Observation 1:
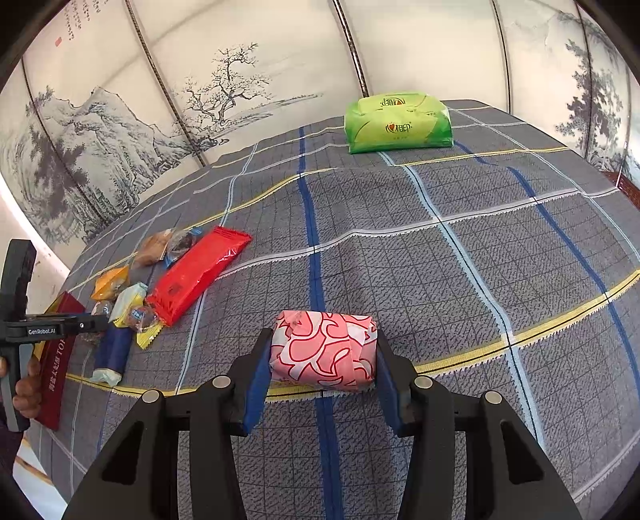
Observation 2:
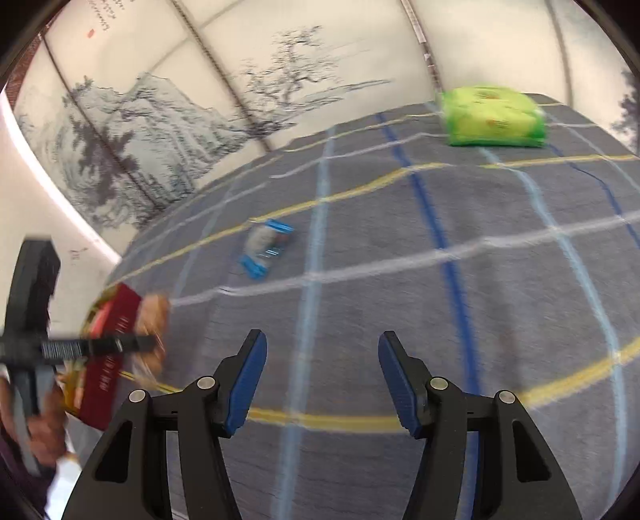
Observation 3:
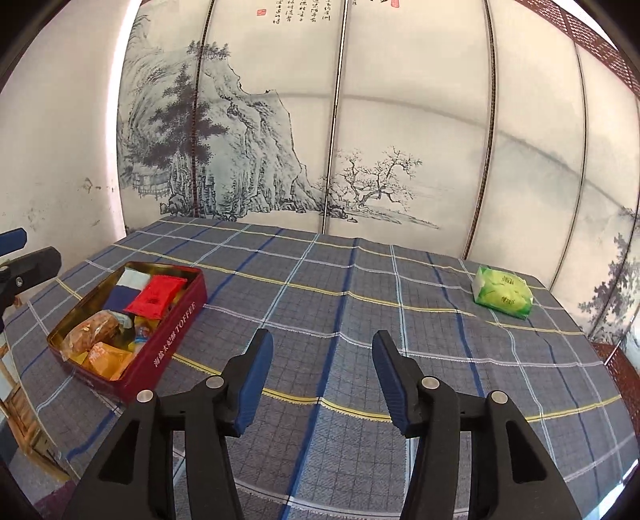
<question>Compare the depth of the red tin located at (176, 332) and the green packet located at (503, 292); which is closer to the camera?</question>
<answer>The red tin</answer>
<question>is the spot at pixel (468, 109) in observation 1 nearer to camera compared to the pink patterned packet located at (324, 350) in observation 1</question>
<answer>Nope</answer>
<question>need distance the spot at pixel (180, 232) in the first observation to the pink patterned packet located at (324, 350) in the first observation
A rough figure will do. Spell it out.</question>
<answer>Twenty-three centimetres</answer>
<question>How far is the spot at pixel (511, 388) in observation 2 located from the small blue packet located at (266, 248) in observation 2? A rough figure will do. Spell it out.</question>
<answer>Twenty-two centimetres</answer>
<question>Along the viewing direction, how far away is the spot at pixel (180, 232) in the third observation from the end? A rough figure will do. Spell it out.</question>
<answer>Twenty-five centimetres</answer>
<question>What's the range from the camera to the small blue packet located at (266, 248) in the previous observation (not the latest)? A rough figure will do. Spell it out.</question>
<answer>Twenty-three centimetres</answer>
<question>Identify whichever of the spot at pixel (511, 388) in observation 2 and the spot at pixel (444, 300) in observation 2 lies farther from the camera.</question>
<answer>The spot at pixel (444, 300) in observation 2</answer>
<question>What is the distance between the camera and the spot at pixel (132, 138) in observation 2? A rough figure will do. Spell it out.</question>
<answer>Fifty-three centimetres</answer>
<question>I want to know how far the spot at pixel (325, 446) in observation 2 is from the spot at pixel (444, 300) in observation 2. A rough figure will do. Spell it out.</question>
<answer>Eleven centimetres</answer>
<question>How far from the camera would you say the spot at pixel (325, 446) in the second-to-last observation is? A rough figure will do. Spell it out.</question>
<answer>Eleven centimetres</answer>
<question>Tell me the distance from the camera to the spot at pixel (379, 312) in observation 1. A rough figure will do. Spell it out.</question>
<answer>Fourteen centimetres</answer>
